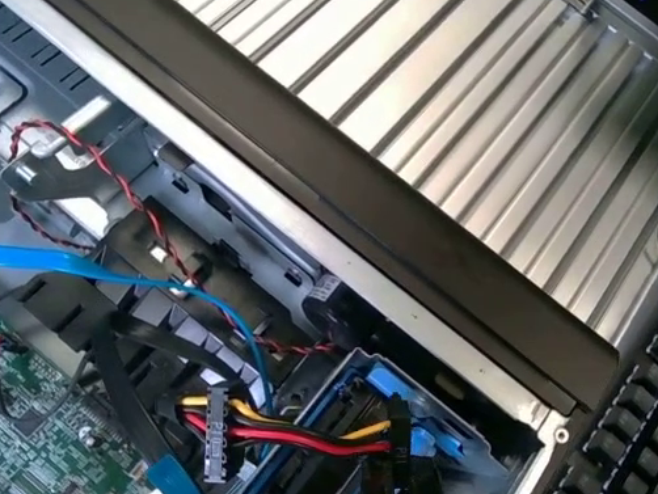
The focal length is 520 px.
Find the depth of the spot at pixel x=123, y=287.
Answer: 23.3 centimeters
How far is the spot at pixel x=36, y=173 from where the picture was taken?
Answer: 18.3 centimeters
Estimate depth: the spot at pixel x=538, y=171.
Answer: 40.2 centimeters
How much extra distance from the camera does the spot at pixel x=378, y=68 have compared with the spot at pixel x=637, y=389?
Answer: 10.7 centimeters
Could you figure out which of the spot at pixel x=311, y=319 and the spot at pixel x=291, y=146 is farther away?
Answer: the spot at pixel x=311, y=319
